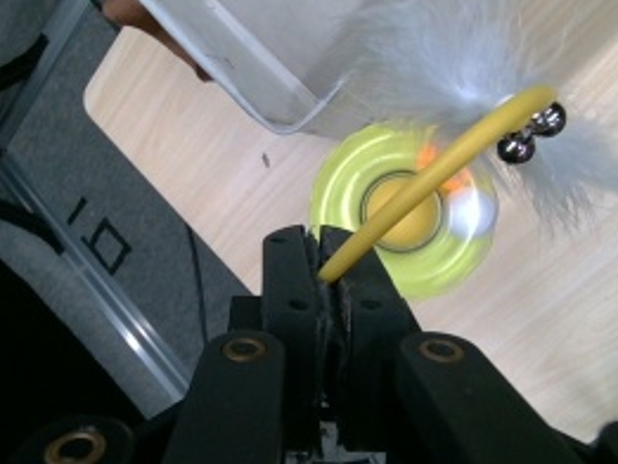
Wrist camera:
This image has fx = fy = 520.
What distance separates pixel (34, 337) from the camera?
about 121.0 cm
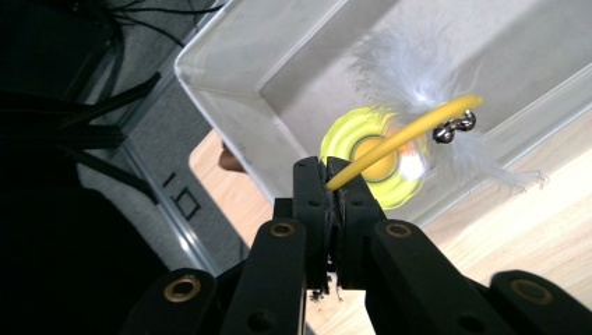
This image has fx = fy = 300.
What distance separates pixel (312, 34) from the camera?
about 45.1 cm
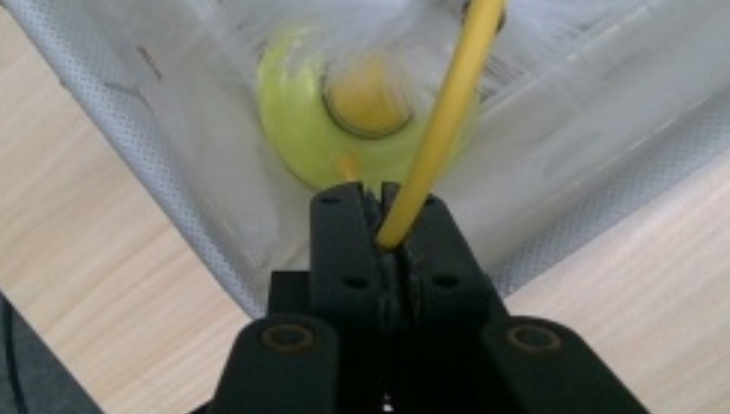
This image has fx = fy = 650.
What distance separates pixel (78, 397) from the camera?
about 103.8 cm
